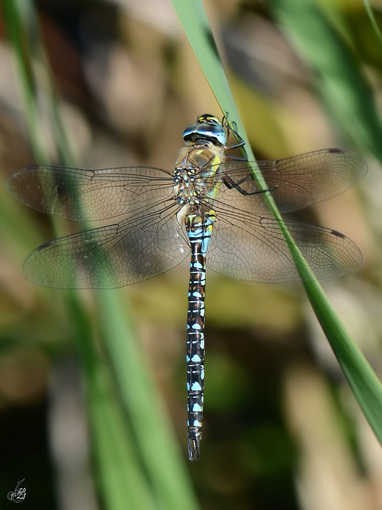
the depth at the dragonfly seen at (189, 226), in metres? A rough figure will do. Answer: I'd estimate 0.12 m.
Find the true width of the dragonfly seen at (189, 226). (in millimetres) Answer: Something like 65 mm.
